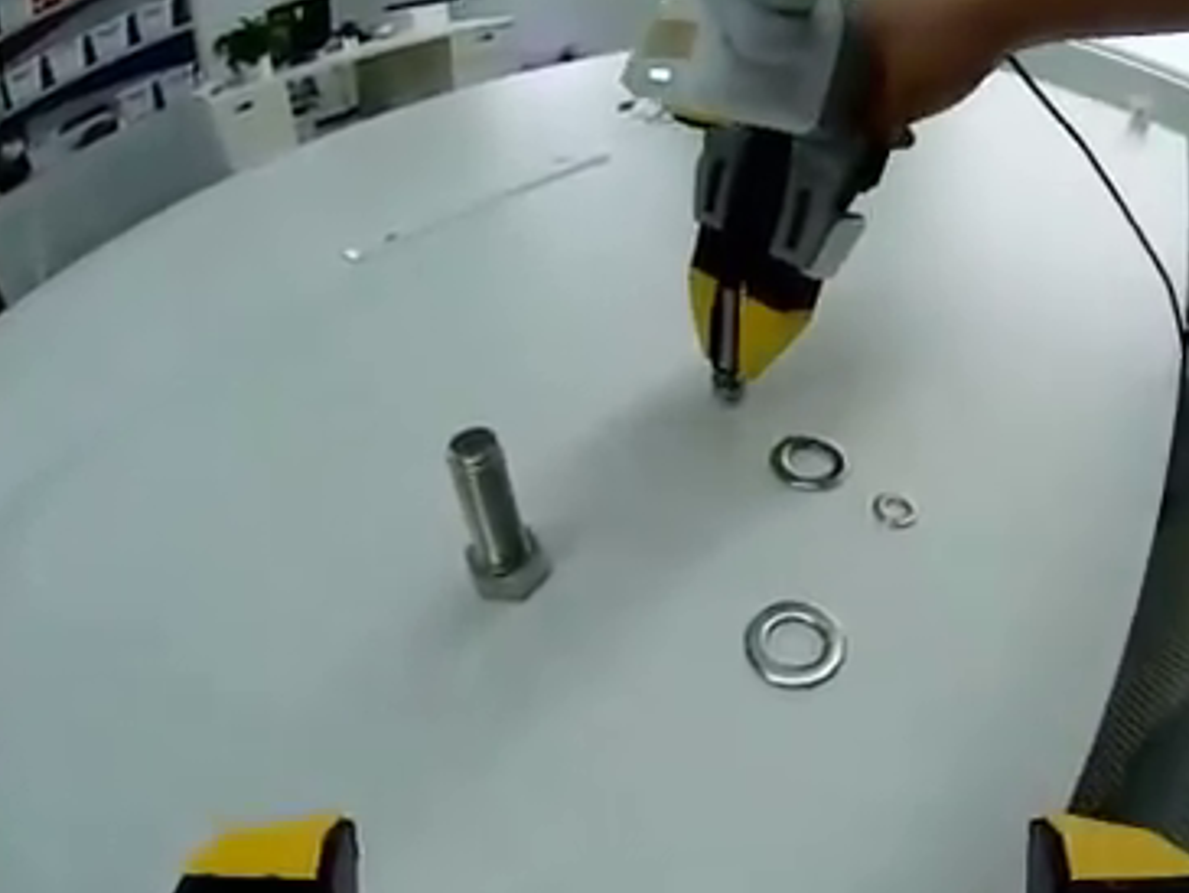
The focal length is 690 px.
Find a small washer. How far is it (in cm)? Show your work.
Position in the image: (789, 676)
Opposite edges: (746, 651), (843, 637)
Size in pixels = √((843 − 746)² + (651 − 637)²) = 98 px
True size ≈ 3.6 cm
Distance = focal length × true size ÷ size in pixels = 690 × 3.6 ÷ 98 = 25.3 cm
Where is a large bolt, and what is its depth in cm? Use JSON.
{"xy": [509, 565], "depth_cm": 25.5}
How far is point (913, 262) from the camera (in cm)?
47.7
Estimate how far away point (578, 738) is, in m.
0.221
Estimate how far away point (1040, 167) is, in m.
0.740
